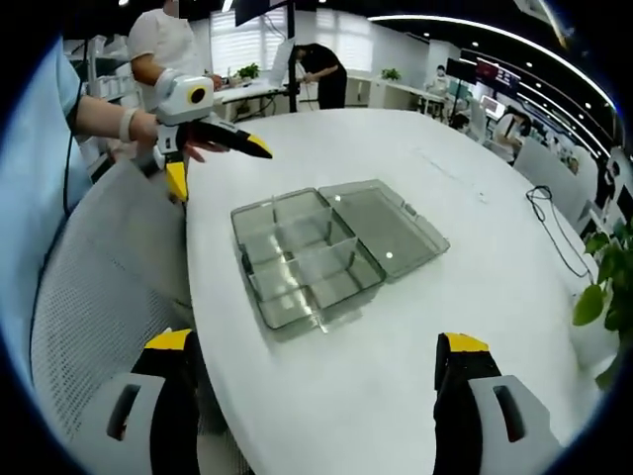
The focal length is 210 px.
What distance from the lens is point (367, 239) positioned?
0.788ft

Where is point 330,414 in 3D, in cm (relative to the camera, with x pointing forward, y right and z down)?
(13.8, 1.2, 15.1)

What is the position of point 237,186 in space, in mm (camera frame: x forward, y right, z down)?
(365, -149, -104)

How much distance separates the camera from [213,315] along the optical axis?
200 mm

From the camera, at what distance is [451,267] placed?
0.245m

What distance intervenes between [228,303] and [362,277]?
0.150 meters

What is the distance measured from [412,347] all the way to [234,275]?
215 millimetres

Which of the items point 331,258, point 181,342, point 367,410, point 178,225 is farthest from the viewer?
point 178,225

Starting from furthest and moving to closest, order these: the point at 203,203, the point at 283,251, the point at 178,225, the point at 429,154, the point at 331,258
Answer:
1. the point at 429,154
2. the point at 203,203
3. the point at 178,225
4. the point at 283,251
5. the point at 331,258

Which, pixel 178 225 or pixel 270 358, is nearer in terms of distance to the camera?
pixel 270 358

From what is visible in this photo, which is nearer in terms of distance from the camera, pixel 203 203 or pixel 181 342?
pixel 181 342

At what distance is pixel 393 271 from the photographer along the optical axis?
0.208 m

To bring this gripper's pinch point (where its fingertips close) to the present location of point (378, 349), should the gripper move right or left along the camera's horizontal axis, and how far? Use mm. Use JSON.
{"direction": "right", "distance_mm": 55}

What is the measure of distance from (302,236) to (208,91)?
239 mm

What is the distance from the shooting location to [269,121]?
2.195 ft

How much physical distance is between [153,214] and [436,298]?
0.403 metres

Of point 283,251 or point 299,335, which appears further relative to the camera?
point 283,251

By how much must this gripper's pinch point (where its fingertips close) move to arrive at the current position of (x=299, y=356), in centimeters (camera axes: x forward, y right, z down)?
(5.1, -2.1, 4.6)

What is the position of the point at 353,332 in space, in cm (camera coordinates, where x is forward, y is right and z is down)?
(19.4, 3.6, 9.0)

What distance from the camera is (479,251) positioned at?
26.2cm

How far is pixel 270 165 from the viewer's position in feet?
1.365

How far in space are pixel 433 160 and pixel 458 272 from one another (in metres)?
0.371

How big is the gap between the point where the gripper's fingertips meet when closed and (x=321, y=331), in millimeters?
74

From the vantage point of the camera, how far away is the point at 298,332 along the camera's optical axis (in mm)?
193

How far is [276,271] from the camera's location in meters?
0.191

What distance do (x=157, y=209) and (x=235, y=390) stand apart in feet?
0.901

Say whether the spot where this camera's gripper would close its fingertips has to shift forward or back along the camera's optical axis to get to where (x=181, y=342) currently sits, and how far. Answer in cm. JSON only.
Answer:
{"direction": "back", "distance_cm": 4.2}
